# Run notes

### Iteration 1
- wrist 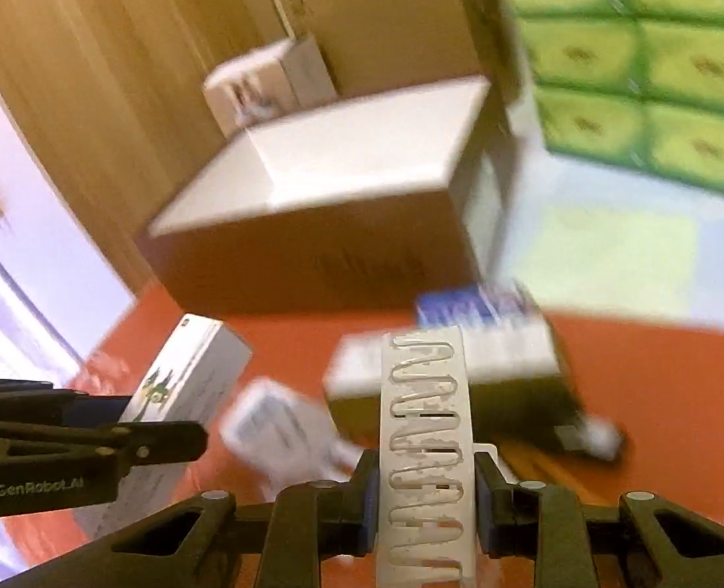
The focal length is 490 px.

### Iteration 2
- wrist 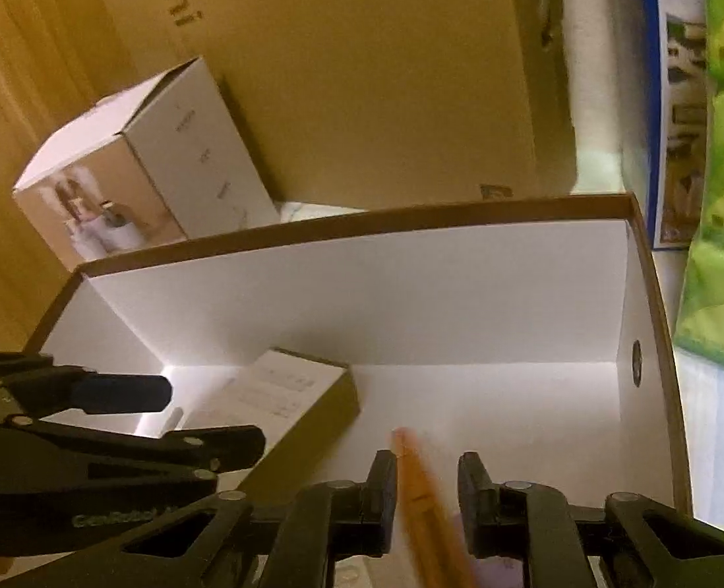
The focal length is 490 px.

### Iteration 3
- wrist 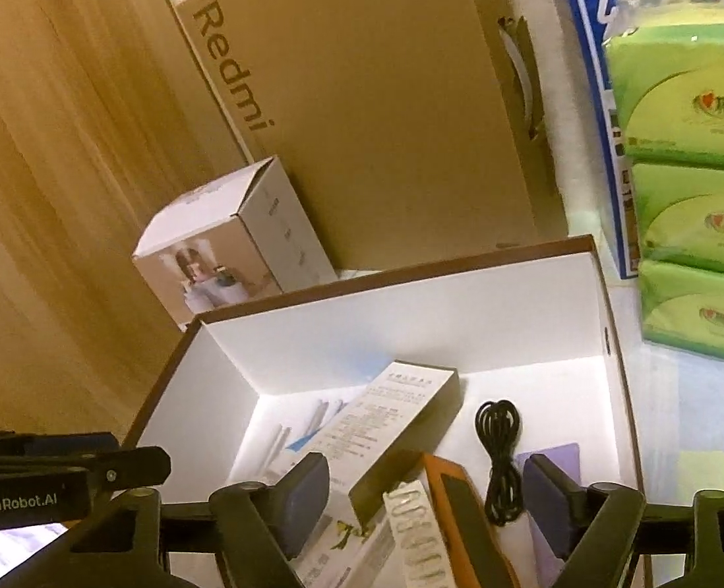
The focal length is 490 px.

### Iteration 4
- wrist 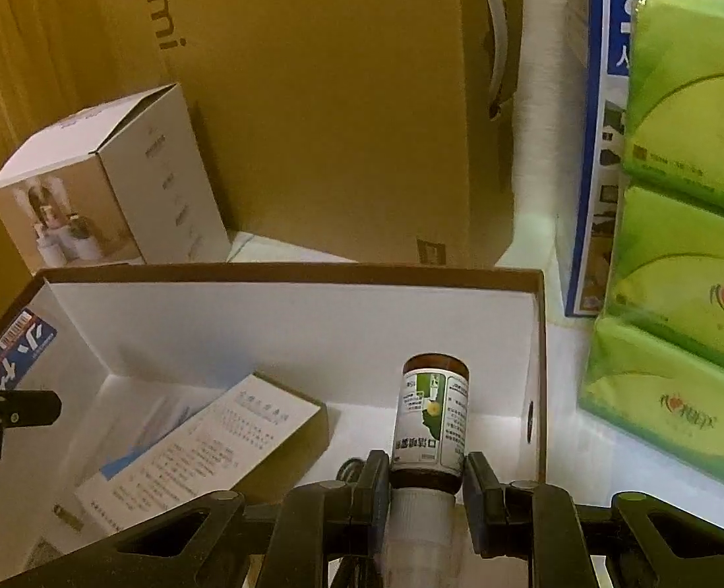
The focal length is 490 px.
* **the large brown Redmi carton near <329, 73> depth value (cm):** 31.6
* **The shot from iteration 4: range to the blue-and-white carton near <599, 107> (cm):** 23.8
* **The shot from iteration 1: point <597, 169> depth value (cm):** 46.3
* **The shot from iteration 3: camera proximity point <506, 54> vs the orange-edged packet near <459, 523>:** orange-edged packet near <459, 523>
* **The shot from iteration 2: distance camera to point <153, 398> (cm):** 23.3
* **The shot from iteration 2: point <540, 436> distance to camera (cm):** 23.7
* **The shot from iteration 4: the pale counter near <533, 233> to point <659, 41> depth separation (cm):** 29.2
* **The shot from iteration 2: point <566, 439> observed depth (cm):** 23.1
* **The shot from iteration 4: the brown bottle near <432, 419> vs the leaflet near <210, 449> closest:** brown bottle
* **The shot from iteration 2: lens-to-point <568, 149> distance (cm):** 34.3
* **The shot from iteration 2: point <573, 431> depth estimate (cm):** 23.2
